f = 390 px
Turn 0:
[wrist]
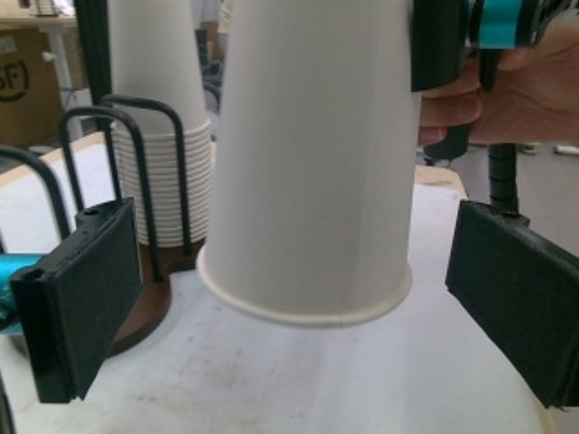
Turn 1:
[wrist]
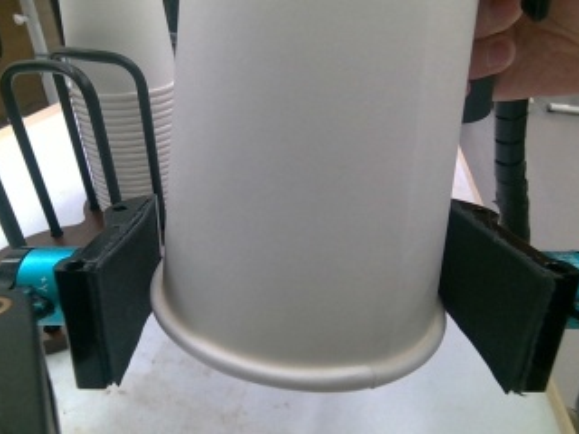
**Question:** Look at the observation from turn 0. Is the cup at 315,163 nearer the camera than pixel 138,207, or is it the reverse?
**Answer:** The cup at 315,163.

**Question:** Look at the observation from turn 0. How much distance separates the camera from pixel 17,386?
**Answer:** 20.3 cm.

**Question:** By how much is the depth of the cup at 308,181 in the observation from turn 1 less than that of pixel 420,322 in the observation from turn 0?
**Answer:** 20.4 cm.

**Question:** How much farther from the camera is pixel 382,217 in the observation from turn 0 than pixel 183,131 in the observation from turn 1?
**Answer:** 3.3 cm.

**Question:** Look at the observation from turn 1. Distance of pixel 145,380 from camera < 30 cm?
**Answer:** Yes.

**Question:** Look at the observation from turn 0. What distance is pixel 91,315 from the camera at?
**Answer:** 7.3 cm.

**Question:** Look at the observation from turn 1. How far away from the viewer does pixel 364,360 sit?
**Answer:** 7.6 cm.

